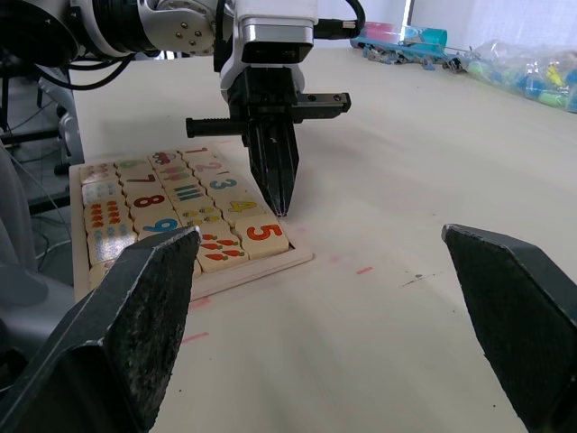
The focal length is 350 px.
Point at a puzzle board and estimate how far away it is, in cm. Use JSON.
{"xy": [131, 198], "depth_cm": 26.1}
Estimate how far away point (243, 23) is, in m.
0.198
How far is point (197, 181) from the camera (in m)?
0.284
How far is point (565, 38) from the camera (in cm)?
73.1
